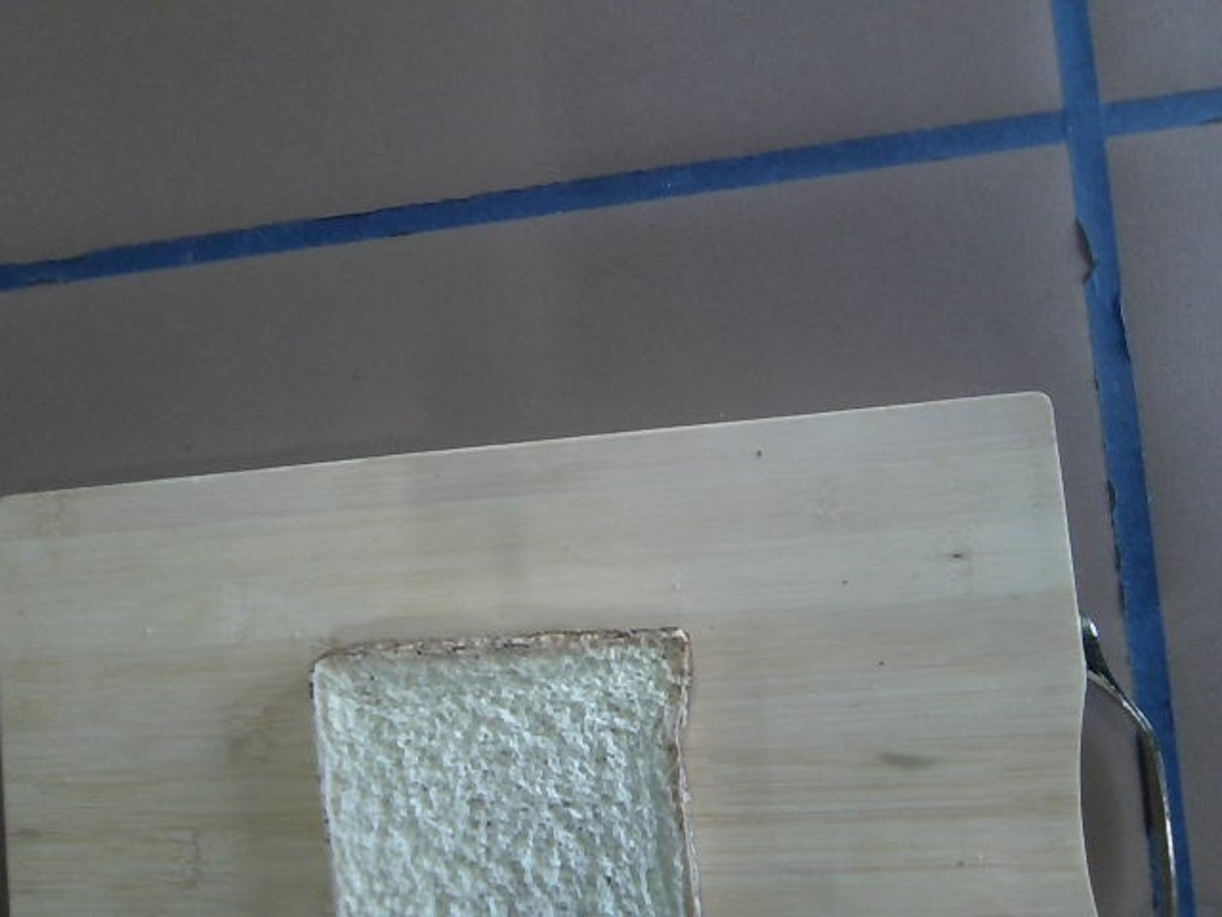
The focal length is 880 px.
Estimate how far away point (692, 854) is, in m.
0.25
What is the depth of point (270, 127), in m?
0.30
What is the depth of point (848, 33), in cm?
27.6
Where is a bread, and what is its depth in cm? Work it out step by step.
Position in the image: (503, 772)
Opposite edges: (324, 783), (683, 772)
Size in pixels = sqrt((683 - 324)^2 + (783 - 772)^2) = 359 px
Real size: about 10.6 cm
Distance from the camera = focal length * real size / size in pixels = 880 * 10.6 / 359 = 26.0 cm
